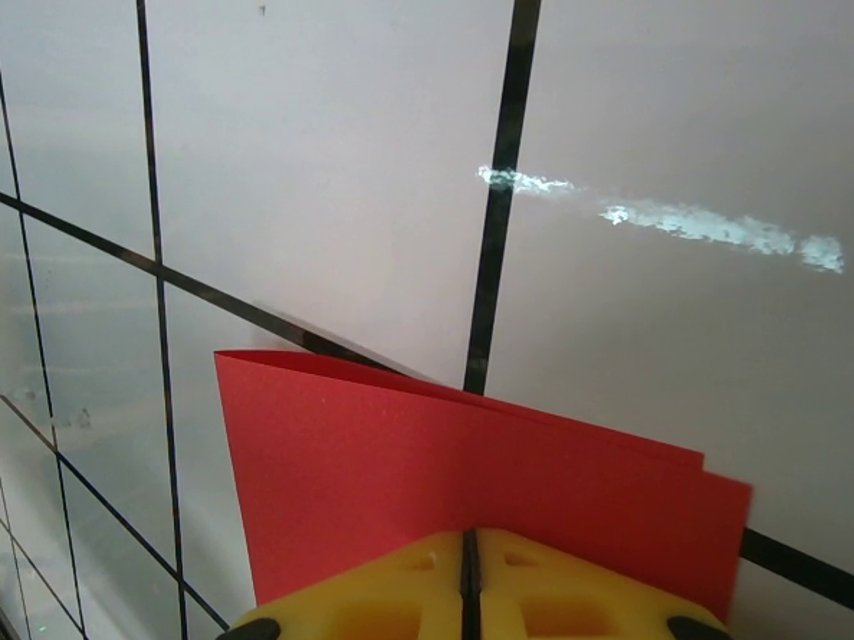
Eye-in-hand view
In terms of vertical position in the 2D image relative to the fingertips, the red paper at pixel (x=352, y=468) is further up.
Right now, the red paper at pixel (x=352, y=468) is 27mm from the gripper tips.
